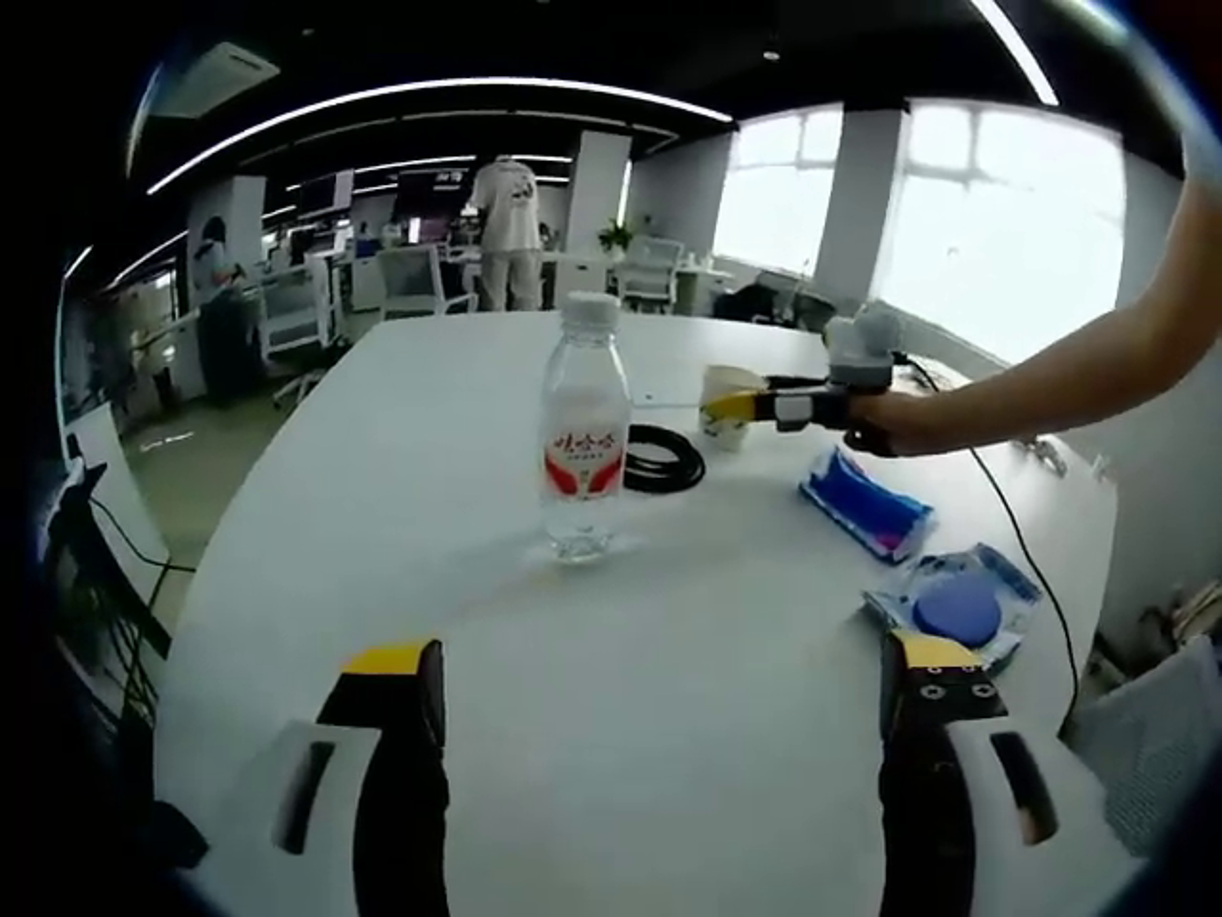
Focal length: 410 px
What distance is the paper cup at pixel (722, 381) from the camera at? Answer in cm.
40.4 cm

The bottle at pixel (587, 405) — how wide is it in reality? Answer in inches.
1.8 in

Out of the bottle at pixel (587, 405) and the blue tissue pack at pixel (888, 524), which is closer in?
the bottle

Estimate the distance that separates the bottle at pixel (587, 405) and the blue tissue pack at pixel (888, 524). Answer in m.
0.300 m

